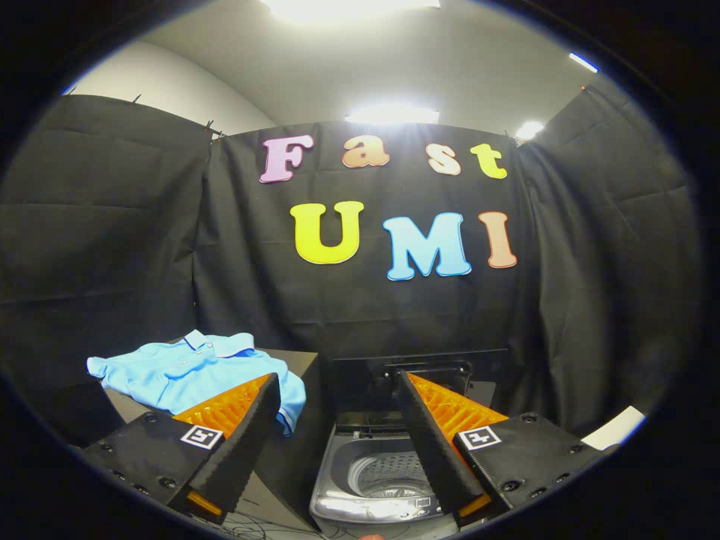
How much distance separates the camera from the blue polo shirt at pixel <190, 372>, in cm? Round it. 28
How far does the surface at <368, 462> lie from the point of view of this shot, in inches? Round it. 16
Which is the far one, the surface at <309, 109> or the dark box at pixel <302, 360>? surface at <309, 109>
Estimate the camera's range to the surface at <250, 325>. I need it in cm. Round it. 100
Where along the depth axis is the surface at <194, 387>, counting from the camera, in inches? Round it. 9
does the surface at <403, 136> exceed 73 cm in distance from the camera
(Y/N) Y
